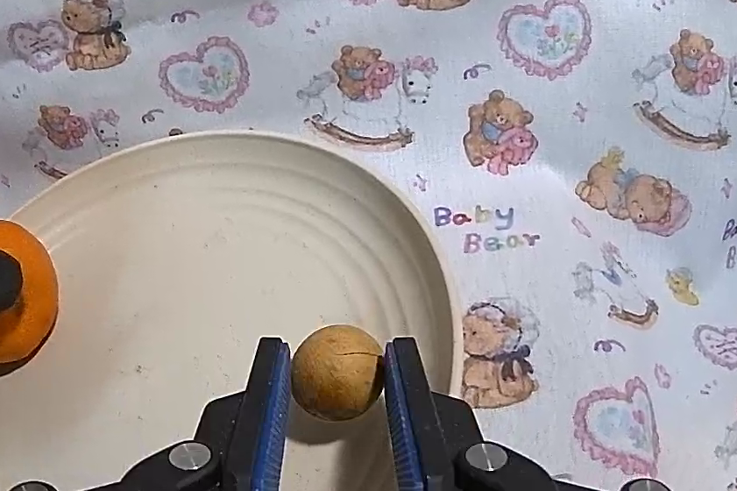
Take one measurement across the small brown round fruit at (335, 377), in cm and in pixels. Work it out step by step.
Real size ≈ 2.3 cm
Endpoints: (335, 420), (337, 325)
Size in the image = sqrt((337 - 335)^2 + (420 - 325)^2) = 95 px
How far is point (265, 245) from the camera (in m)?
0.186
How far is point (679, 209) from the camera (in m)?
0.181
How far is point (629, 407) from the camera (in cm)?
12.7
